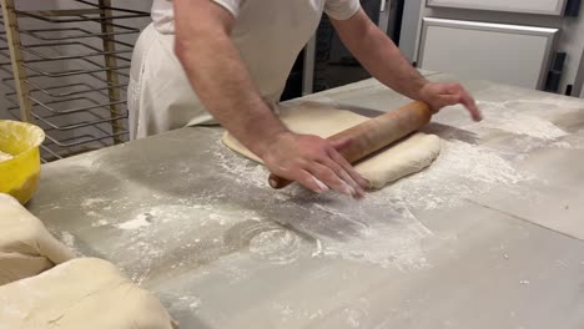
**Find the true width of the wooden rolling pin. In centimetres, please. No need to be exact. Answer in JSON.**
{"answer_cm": 5}

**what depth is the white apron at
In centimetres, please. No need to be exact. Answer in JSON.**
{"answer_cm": 150}

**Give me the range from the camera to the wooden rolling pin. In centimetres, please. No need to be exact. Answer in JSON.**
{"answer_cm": 132}

